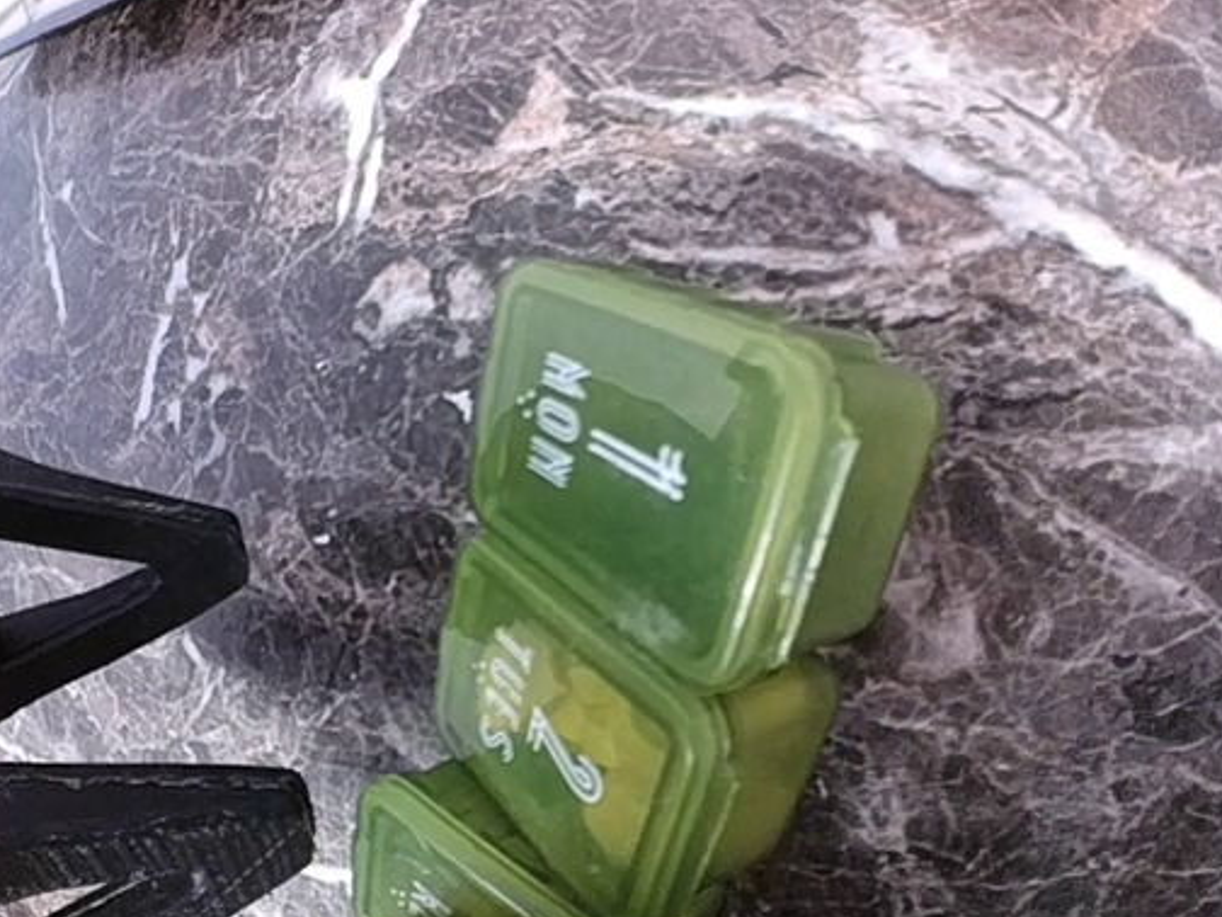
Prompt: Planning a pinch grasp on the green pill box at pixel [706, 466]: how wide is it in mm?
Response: 30 mm

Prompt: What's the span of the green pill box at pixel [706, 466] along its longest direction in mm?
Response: 42 mm

